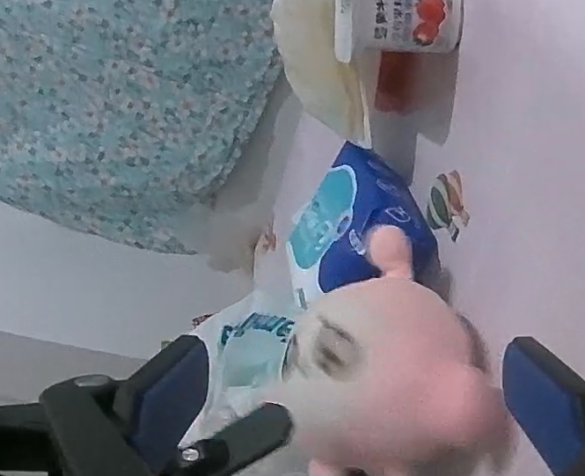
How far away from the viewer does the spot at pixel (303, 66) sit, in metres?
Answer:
0.402 metres
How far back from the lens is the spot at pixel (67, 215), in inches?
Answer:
87.1 inches
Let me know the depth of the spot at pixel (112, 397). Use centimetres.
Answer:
9.6 centimetres
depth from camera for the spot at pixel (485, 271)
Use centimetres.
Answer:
30.3 centimetres
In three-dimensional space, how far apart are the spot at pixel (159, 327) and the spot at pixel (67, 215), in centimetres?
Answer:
57.1 centimetres
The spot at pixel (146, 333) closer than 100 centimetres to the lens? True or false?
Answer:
false
